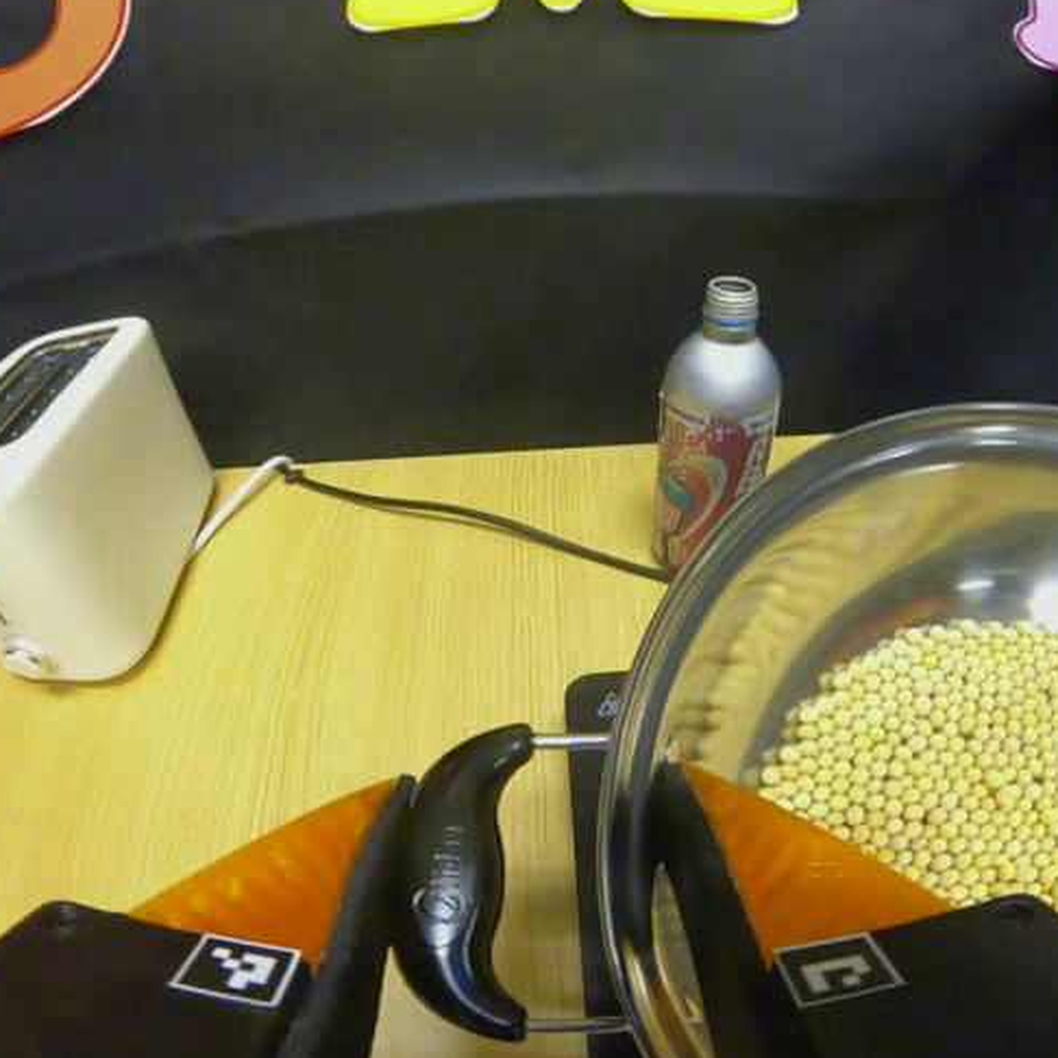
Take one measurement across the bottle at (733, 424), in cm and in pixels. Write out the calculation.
True size ≈ 5.4 cm
Endpoints: (661, 421), (774, 426)
Size in pixels = √((774 − 661)² + (426 − 421)²) = 113 px
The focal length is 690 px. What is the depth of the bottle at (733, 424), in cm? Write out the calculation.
Depth = focal length × true size ÷ size in pixels = 690 × 5.4 ÷ 113 = 33.0 cm
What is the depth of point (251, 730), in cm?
31.3
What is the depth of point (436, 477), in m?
0.475
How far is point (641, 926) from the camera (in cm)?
10.6
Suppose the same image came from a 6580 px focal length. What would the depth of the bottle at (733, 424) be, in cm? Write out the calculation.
Depth = focal length × true size ÷ size in pixels = 6580 × 5.4 ÷ 113 = 314.4 cm
